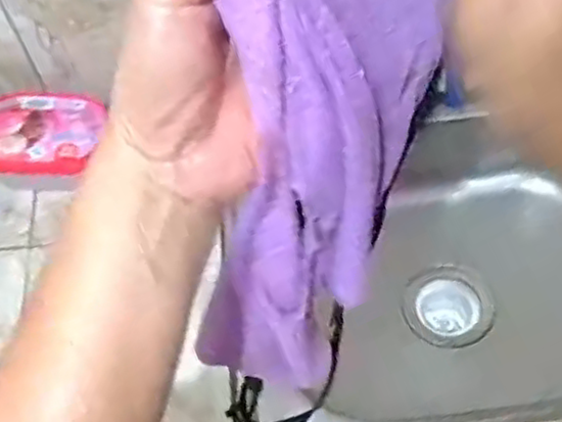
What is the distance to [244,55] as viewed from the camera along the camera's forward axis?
271 millimetres

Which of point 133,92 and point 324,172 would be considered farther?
point 324,172

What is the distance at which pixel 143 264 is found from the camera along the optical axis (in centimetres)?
27.6

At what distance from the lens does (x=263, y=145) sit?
0.929 ft

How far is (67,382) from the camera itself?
264 millimetres

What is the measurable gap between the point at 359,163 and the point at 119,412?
0.139 metres

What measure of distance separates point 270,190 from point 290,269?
0.047 metres

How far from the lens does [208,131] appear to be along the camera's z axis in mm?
282

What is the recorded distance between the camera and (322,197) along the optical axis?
0.305 metres

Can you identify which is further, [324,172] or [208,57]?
[324,172]

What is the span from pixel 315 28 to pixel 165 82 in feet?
0.195

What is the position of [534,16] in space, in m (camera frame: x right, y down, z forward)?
(0.074, -0.057, 0.207)

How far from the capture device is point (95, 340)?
0.268m

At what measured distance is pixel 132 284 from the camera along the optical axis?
0.275 m

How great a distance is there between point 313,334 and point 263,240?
0.254ft

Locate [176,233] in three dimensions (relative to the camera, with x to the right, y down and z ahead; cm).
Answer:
(-4.1, 0.9, 28.2)

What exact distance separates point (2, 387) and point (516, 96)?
20.7 cm

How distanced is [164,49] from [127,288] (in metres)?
0.090

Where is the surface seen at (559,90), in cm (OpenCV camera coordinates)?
(9.0, -3.9, 22.7)

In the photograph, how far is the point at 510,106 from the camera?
0.783 feet
